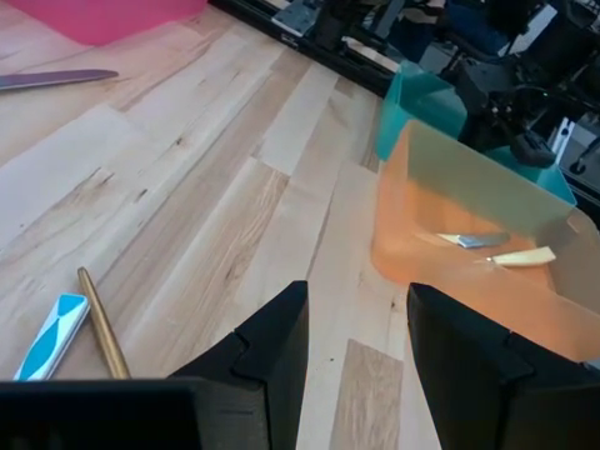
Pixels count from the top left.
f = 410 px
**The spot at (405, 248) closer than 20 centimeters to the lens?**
no

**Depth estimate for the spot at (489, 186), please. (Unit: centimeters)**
approximately 46.0 centimeters

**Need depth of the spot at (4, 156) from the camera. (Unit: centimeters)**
approximately 28.2 centimeters

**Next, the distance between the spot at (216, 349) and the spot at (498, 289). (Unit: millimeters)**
approximately 319 millimeters

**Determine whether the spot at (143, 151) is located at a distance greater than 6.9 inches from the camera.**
yes

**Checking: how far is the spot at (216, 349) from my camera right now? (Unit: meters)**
approximately 0.070 meters

